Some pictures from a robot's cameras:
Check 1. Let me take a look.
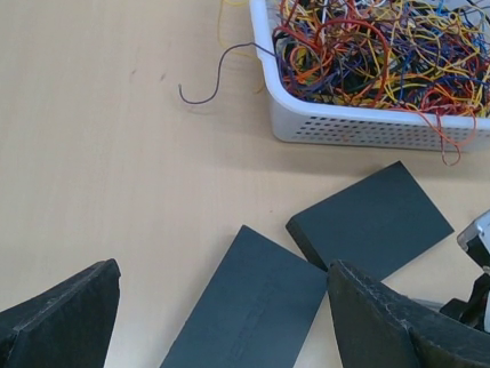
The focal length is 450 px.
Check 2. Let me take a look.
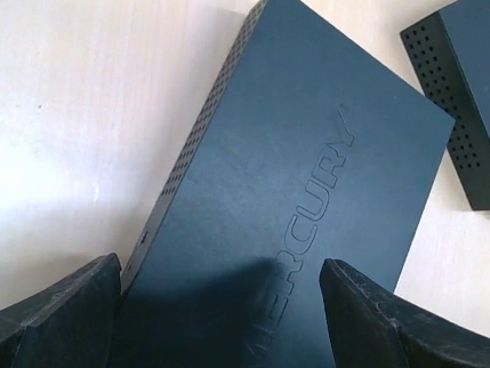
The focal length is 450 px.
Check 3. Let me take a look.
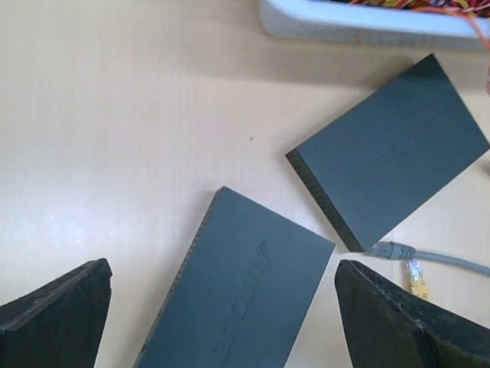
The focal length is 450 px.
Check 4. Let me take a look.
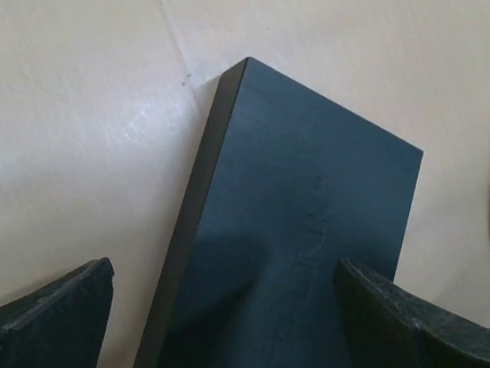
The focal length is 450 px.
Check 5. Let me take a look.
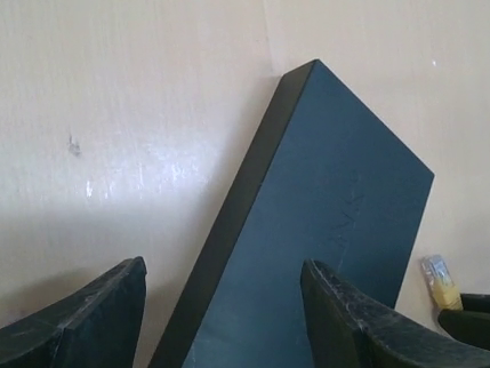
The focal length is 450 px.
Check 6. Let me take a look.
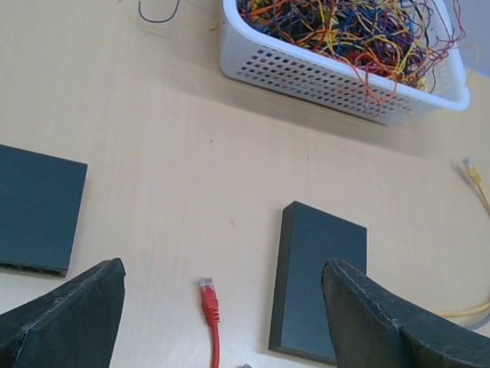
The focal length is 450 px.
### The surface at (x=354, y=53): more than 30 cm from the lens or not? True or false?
True.

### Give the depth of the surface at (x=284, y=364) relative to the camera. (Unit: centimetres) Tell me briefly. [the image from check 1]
36.9 cm.

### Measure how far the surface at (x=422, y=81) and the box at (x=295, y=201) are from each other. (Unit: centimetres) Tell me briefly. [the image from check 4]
My estimate is 12.4 cm.

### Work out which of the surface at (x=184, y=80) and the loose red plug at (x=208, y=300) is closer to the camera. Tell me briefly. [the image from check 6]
The loose red plug at (x=208, y=300) is closest.

